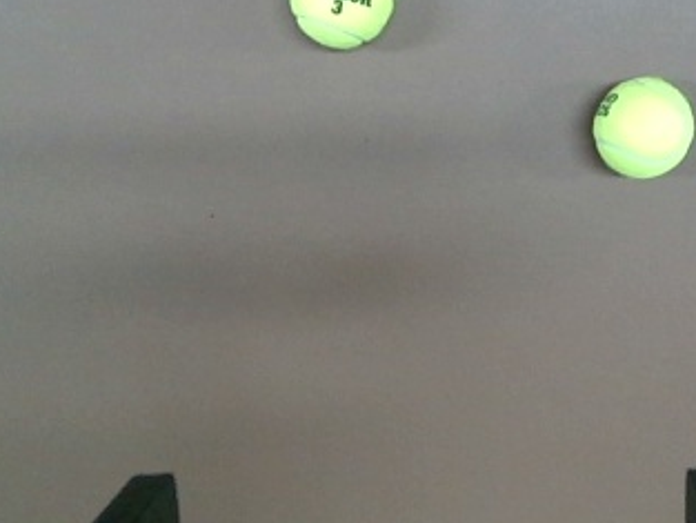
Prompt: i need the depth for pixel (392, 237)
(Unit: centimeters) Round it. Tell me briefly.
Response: The distance between the lens and pixel (392, 237) is 65 centimeters.

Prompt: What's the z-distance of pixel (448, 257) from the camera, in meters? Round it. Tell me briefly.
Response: The z-distance from the camera to pixel (448, 257) is 0.65 meters.

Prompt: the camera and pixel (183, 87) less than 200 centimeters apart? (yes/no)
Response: Yes.

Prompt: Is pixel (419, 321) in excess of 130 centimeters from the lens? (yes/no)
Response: No.

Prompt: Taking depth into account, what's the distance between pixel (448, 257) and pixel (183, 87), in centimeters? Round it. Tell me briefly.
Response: The distance from pixel (448, 257) to pixel (183, 87) is 23 centimeters.

